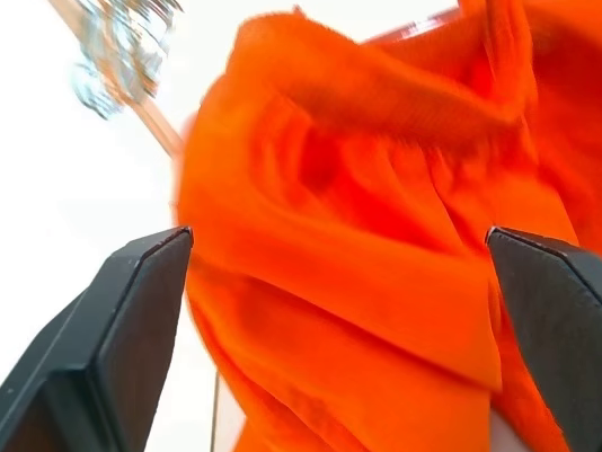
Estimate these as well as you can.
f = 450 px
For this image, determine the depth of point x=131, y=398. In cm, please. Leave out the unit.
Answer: 7.1
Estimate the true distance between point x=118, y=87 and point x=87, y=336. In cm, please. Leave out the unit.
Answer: 59.7
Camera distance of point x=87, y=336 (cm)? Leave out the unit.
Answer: 6.5
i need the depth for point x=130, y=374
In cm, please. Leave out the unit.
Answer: 7.0
